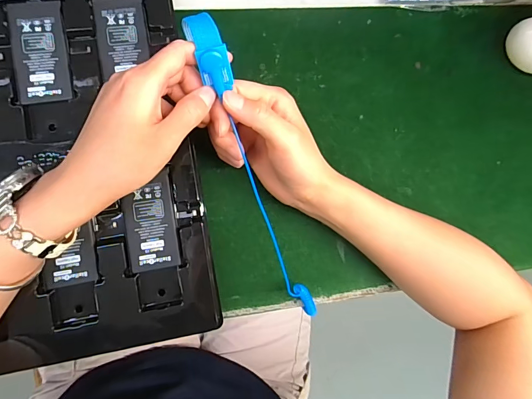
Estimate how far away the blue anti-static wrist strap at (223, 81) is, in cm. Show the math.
Opposite edges: (195, 15), (312, 316)
True size ≈ 26.9 cm
Size in pixels = sqrt((312 - 195)^2 + (316 - 15)^2) = 323 px
Focal length ≈ 360 px
Distance from the camera = focal length * true size / size in pixels = 360 * 26.9 / 323 = 30.0 cm
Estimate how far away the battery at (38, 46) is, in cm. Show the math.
Opposite edges: (32, 0), (46, 102)
True size ≈ 8.8 cm
Size in pixels = sqrt((46 - 32)^2 + (102 - 0)^2) = 103 px
Distance from the camera = focal length * true size / size in pixels = 360 * 8.8 / 103 = 30.8 cm
